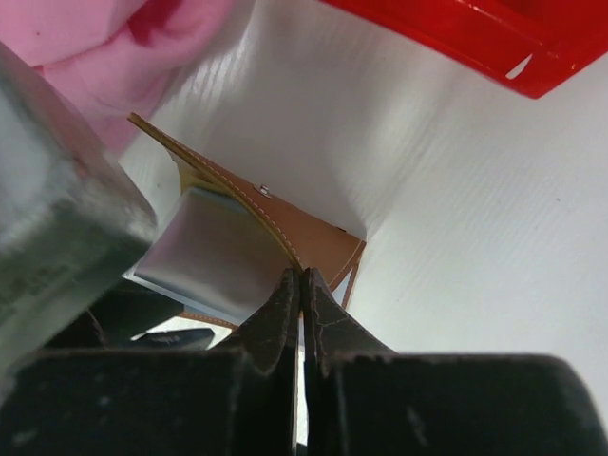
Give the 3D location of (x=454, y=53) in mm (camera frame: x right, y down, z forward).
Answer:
(57, -66, 155)

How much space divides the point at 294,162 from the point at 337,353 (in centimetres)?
14.9

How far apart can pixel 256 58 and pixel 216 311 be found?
0.119m

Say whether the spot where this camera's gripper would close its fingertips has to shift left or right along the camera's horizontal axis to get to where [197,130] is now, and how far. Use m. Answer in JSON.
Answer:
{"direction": "left", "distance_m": 0.054}

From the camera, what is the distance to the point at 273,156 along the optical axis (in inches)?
8.35

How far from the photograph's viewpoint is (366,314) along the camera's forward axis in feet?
0.815

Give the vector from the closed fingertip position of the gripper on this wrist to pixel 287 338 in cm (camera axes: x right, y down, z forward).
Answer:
(-0.2, 0.5, -6.6)

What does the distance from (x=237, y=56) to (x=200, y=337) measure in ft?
0.430

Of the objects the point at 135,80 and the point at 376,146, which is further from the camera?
the point at 376,146

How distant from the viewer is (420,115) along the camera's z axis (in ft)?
0.642

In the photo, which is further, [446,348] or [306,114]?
[446,348]

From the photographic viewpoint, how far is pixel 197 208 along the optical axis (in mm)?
204

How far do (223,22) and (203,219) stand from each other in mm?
92

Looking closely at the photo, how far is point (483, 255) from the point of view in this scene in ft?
0.733

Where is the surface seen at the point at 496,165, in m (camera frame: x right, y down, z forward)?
(0.095, -0.031, 0.202)

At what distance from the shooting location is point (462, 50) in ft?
0.503

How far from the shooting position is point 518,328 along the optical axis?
0.241m

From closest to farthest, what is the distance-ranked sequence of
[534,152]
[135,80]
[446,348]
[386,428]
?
[386,428] → [135,80] → [534,152] → [446,348]

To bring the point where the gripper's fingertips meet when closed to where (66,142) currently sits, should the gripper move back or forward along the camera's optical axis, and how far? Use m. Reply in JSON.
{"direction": "back", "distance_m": 0.092}

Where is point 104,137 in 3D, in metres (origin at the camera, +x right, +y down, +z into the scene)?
(-0.098, -0.045, 0.202)

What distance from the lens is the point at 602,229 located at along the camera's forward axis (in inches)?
8.26

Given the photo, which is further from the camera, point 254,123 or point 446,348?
point 446,348

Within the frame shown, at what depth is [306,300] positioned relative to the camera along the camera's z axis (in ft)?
0.360

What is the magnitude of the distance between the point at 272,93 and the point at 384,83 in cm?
5.3

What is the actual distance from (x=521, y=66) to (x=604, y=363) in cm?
19.9

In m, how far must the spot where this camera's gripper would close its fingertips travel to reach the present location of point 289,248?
0.011

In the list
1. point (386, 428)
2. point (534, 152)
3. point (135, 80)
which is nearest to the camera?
point (386, 428)
